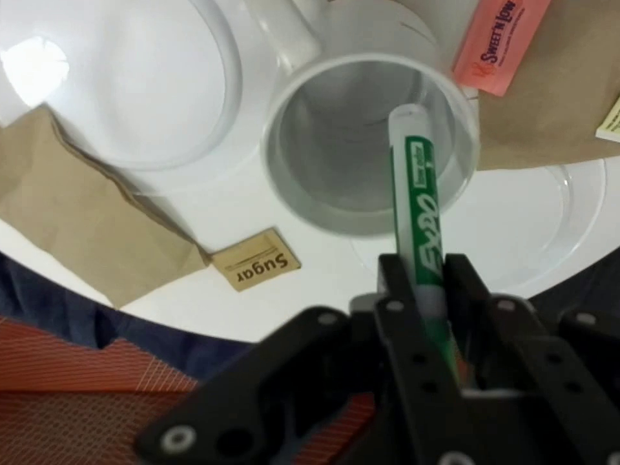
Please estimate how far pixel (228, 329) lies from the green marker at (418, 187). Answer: 12.3 in
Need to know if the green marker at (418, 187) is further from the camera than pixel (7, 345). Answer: no
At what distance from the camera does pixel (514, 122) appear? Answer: 11.7 in
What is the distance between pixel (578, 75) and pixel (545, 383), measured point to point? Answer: 10.1 in
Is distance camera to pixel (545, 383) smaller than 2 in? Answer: no
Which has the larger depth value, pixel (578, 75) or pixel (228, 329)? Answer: pixel (228, 329)
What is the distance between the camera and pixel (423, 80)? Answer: 10.3 in
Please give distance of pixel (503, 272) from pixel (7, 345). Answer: 34.8 in
